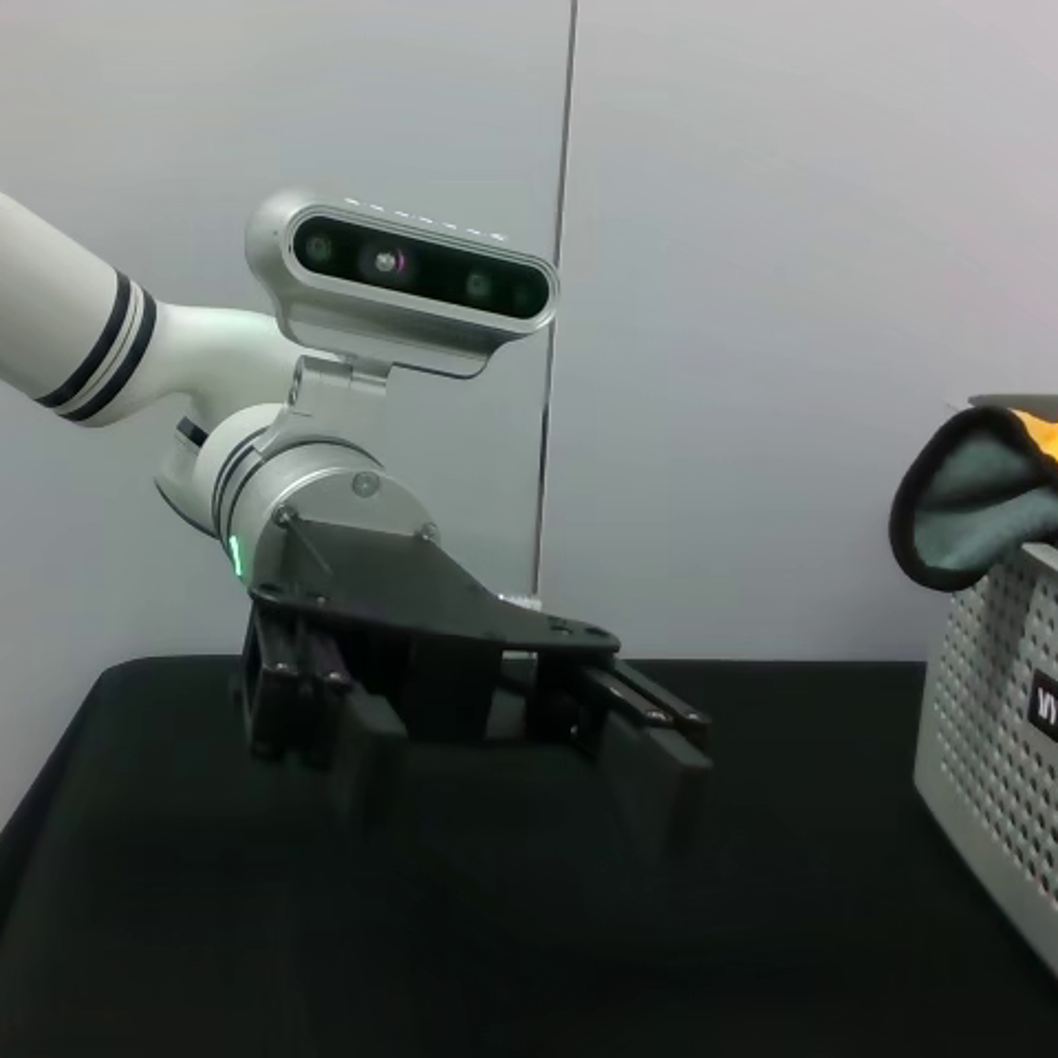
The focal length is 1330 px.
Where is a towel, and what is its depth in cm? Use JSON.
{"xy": [979, 497], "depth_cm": 52.5}
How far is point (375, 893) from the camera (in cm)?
53.4
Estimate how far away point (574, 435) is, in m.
0.77
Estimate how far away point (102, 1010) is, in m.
0.45
